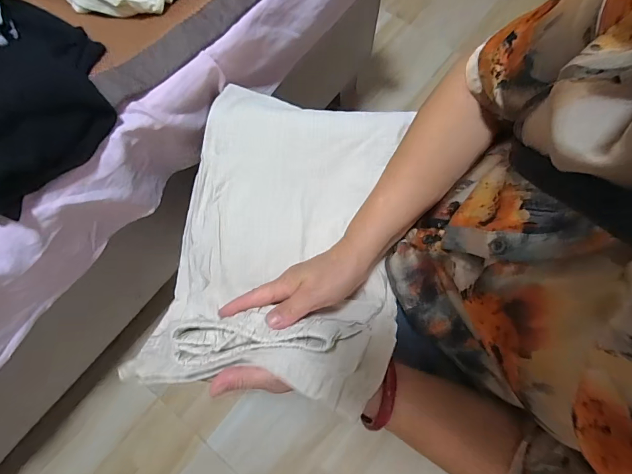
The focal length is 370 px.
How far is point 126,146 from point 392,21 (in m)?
0.95

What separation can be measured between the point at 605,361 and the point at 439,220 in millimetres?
203

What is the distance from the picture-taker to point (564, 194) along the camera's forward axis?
0.767 ft

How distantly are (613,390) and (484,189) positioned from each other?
16.9 centimetres

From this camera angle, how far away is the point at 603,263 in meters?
0.22

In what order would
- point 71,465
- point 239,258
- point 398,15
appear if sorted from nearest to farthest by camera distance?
point 239,258 < point 71,465 < point 398,15

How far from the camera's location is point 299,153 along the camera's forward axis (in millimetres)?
455

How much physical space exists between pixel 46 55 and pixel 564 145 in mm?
531

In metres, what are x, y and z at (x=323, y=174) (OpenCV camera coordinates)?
(0.009, -0.076, 0.447)

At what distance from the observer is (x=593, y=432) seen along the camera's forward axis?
19.1cm

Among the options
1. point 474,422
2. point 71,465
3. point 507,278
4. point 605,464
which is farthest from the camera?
point 71,465

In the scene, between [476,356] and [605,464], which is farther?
[476,356]

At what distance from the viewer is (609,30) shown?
21.2 centimetres

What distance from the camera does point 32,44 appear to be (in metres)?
0.44

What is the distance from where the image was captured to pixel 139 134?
0.45 meters

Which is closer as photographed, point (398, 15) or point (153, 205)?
point (153, 205)

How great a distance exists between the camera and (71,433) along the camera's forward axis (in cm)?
75.5

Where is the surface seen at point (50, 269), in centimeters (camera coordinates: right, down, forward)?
(-33.7, 4.1, 46.9)

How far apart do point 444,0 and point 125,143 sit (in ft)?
3.55

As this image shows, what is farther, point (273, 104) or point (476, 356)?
point (273, 104)

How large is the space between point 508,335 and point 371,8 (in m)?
0.72

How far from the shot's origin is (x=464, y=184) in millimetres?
371

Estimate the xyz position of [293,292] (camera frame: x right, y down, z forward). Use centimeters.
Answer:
(-2.1, 5.2, 34.5)
